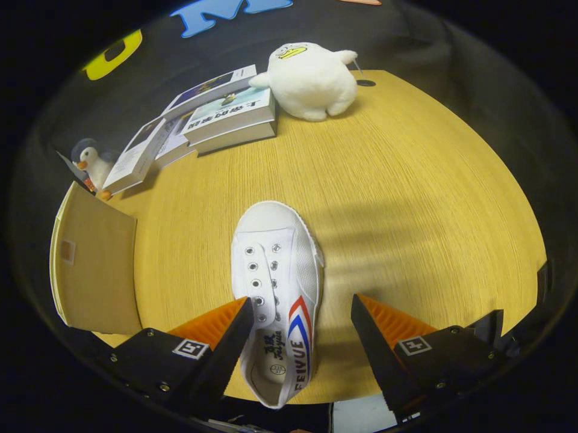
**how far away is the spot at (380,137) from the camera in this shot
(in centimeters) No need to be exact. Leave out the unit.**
26

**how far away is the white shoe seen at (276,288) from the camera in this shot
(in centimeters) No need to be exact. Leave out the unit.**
16

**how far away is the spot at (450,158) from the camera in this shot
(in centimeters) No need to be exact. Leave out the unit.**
22

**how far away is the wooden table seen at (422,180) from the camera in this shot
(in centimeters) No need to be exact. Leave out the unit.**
21

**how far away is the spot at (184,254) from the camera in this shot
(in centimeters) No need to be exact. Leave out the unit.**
26

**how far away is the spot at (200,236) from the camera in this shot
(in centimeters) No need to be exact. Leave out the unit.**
27

